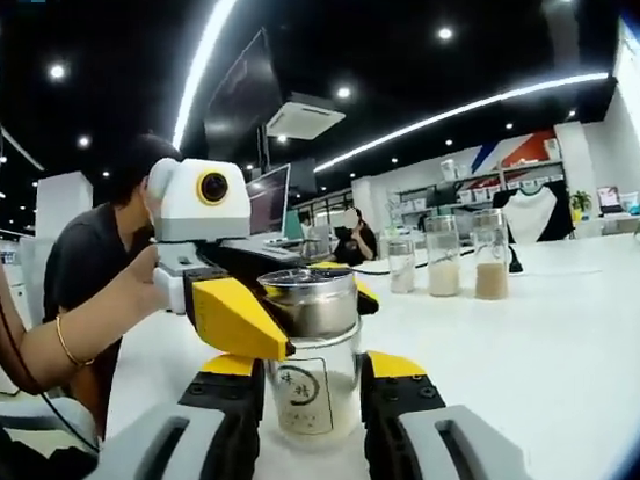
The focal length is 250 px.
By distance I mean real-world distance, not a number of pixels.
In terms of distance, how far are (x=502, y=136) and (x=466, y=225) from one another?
2.214 m

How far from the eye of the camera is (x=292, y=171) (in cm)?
212.6

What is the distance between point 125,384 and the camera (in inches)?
5.44

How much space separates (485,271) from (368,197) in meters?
5.479

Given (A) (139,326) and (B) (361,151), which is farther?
(B) (361,151)

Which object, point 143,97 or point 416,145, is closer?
point 143,97

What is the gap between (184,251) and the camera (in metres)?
0.144

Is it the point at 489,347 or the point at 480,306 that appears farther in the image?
the point at 480,306

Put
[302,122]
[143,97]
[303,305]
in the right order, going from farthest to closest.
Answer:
[302,122], [143,97], [303,305]

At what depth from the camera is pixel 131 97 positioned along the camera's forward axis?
195.1cm

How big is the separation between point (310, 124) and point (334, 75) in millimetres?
851

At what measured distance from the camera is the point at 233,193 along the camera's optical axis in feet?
0.589

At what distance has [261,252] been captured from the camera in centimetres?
16.8

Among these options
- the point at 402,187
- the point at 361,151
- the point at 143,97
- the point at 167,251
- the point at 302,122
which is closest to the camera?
the point at 167,251

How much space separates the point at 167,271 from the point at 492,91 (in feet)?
14.903

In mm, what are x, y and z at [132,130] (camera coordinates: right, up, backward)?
(-2797, 1677, -2599)

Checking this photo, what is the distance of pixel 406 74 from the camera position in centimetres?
260.7

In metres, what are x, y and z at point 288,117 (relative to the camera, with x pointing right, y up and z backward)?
(-0.419, 1.655, -2.990)

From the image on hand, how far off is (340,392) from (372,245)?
249.1cm

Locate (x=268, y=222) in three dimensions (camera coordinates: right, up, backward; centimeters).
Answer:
(-16.8, 5.9, -78.4)

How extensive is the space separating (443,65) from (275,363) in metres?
3.651

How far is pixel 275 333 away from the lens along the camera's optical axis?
0.074m

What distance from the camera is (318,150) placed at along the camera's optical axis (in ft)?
16.224
